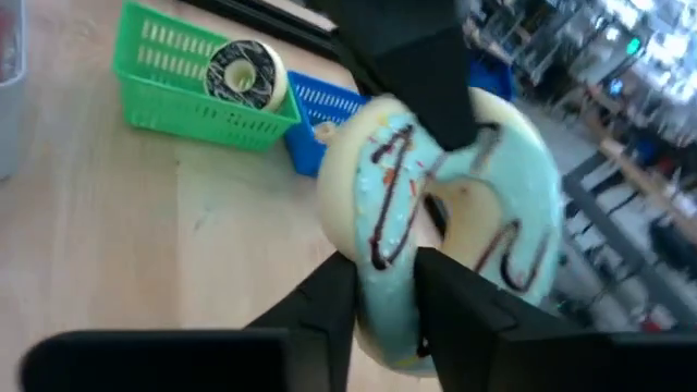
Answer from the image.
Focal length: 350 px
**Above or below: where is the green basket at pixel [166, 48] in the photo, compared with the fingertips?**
above

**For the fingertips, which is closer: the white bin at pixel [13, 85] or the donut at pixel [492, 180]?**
the donut

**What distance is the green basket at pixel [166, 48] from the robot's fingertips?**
34 cm

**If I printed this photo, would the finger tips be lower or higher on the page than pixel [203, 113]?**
lower

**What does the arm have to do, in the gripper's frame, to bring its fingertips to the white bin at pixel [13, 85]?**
left by 18 cm, up by 5 cm and forward by 8 cm

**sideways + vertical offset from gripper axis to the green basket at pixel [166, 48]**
left by 19 cm and up by 7 cm

